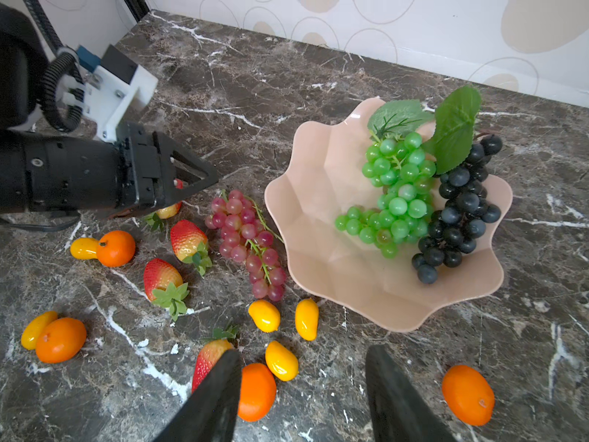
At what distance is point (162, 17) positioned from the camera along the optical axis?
55.1 cm

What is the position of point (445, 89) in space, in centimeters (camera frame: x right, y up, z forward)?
(24.8, 20.1, 39.3)

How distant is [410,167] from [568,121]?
1.012 feet

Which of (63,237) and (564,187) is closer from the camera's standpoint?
(564,187)

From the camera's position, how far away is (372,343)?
0.27 m

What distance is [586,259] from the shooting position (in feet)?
0.90

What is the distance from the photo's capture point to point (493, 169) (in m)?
0.33

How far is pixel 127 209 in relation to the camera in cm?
22.9

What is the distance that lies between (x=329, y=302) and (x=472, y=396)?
15.0 centimetres

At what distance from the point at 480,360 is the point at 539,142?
0.30 metres

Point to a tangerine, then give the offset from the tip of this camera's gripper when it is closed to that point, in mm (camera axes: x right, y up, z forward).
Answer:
(256, 390), offset (-38, -99, 141)

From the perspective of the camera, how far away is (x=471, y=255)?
0.25 m

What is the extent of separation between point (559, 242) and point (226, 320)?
1.337ft

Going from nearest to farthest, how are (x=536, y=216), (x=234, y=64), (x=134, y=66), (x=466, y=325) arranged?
(x=134, y=66), (x=466, y=325), (x=536, y=216), (x=234, y=64)

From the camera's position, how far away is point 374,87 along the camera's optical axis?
0.41 metres

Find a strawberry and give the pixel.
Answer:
(210,355)

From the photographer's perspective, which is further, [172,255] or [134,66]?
[172,255]

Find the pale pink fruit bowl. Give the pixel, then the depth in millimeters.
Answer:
[333, 268], 276 millimeters

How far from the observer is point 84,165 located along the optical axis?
0.657 ft

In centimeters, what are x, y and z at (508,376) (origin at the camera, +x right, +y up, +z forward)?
(21.6, -14.7, 24.2)
